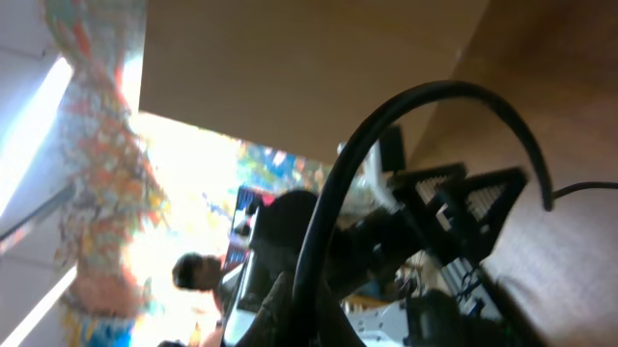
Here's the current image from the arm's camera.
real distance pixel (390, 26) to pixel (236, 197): 2.08 meters
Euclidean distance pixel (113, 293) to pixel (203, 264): 2.15 meters
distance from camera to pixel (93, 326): 3.14 meters
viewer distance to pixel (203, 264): 1.46 meters
